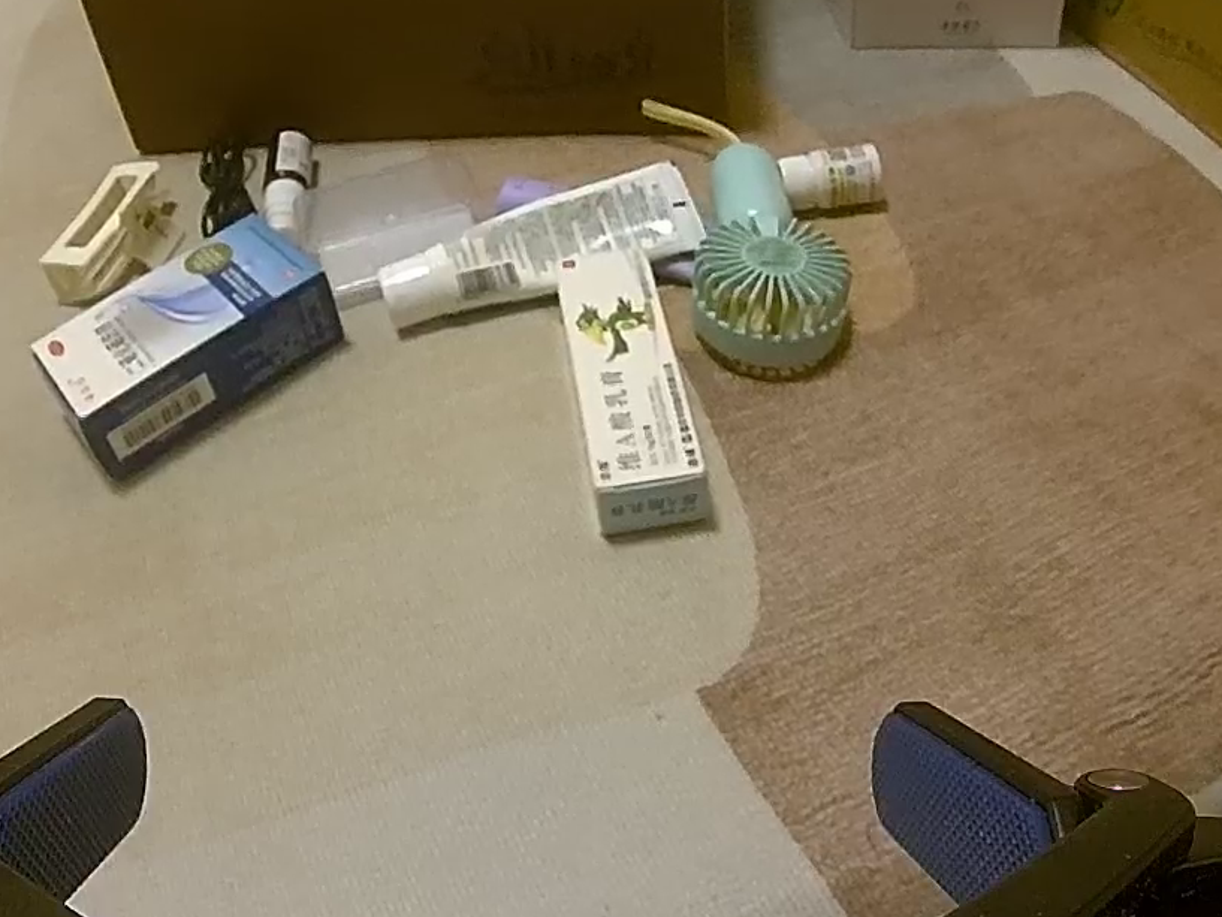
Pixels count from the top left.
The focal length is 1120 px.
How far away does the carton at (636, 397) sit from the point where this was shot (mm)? 403mm.
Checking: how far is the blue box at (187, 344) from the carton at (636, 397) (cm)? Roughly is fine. 18cm.
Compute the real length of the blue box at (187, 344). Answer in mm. 119mm.
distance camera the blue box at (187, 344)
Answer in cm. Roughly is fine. 44cm.
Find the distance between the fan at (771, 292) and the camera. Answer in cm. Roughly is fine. 42cm.
